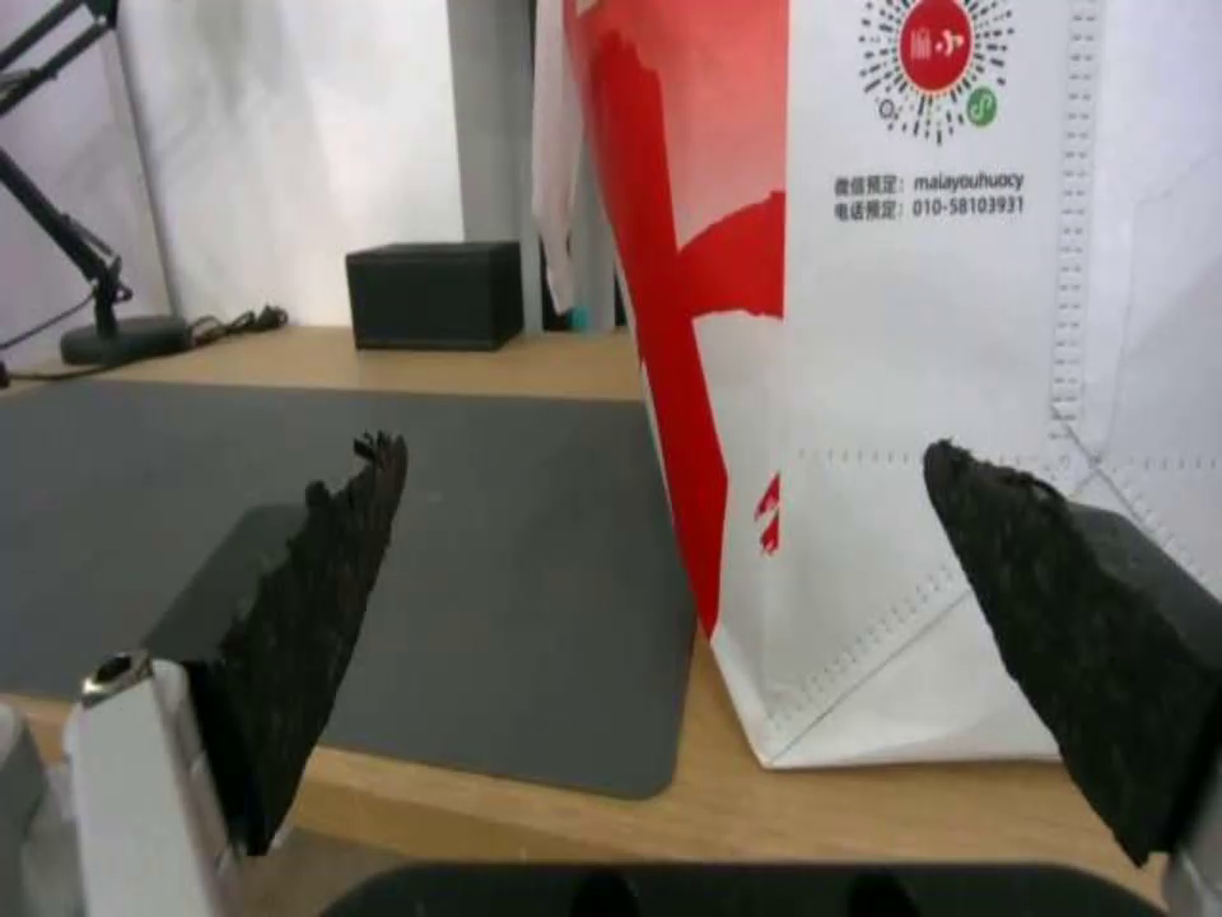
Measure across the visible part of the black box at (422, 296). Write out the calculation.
Physical span ~ 22.3 cm
Opposite edges: (351, 298), (521, 295)
Apparent span = sqrt((521 - 351)**2 + (298 - 295)**2) = 170 px
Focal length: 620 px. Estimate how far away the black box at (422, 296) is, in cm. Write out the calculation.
Depth = focal length * physical span / apparent span = 620 * 22.3 / 170 = 81.3 cm
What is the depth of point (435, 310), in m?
0.795
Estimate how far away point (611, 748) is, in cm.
27.9
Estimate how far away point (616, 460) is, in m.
0.526
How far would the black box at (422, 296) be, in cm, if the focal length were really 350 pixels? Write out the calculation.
Depth = focal length * physical span / apparent span = 350 * 22.3 / 170 = 45.9 cm
